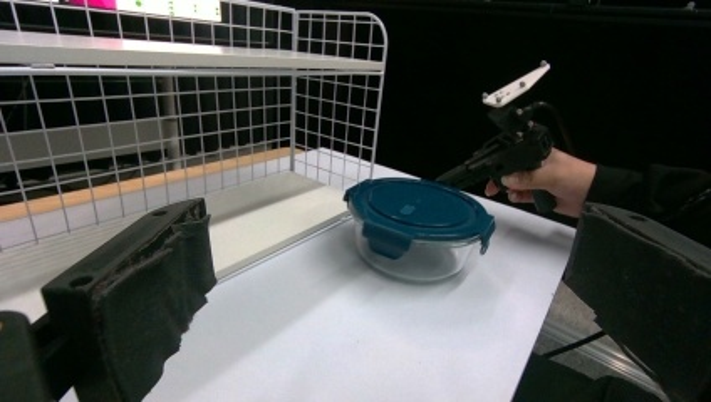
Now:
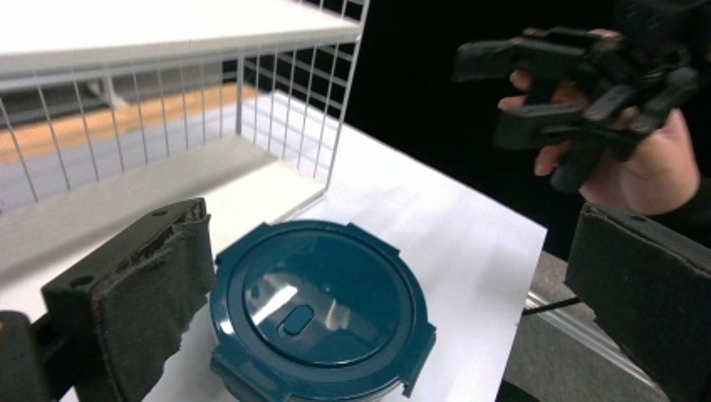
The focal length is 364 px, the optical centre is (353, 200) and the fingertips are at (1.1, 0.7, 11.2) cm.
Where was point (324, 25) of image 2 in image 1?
[352, 60]
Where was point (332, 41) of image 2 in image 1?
[361, 71]
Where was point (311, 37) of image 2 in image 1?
[341, 66]
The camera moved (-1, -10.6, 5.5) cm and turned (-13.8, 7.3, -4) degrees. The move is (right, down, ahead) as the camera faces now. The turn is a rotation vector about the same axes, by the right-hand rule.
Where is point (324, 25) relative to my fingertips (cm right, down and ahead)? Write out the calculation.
Match in image 1: (352, 60)
Lens distortion: small
Corrected for the turn = (352, 60) rotated by (13.8, -7.3, 4) degrees = (316, -56)
Disparity in y = -56 − 25 = -81 px
Pixels from centre = -56 − 200 = -256 px
Depth = (focal length × move down − pixels from centre × move ahead) / disparity = (364 × (-10.6) − (-256) × 5.5) / (-81) = (-3858.4 − (-1408)) / (-81) = -2450.4 / (-81) = 30.3 cm
Right of the camera = (x − centre x) × depth / focal length = (324 − 353) × 30.3 / 364 = -2.4 cm
Down from the camera = (y − centre y) × depth / focal length = (25 − 200) × 30.3 / 364 = -14.6 cm
Offset = (right, down, depth) − fingertips = (-2.4, -14.6, 30.3) − (1.1, 0.7, 11.2) = (-3.5, -15.3, 19.1) cm
Between the fingers? no
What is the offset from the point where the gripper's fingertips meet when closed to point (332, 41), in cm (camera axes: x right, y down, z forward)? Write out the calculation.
Match in image 1: (361, 71)
Lens distortion: small
Corrected for the turn = (361, 71) rotated by (13.8, -7.3, 4) degrees = (326, -41)
Disparity in y = -41 − 41 = -82 px
Pixels from centre = -41 − 200 = -241 px
Depth = (focal length × move down − pixels from centre × move ahead) / disparity = (364 × (-10.6) − (-241) × 5.5) / (-82) = (-3858.4 − (-1325.5)) / (-82) = -2532.9 / (-82) = 30.9 cm
Right of the camera = (x − centre x) × depth / focal length = (332 − 353) × 30.9 / 364 = -1.8 cm
Down from the camera = (y − centre y) × depth / focal length = (41 − 200) × 30.9 / 364 = -13.5 cm
Offset = (right, down, depth) − fingertips = (-1.8, -13.5, 30.9) − (1.1, 0.7, 11.2) = (-2.9, -14.2, 19.7) cm
Between the fingers? no
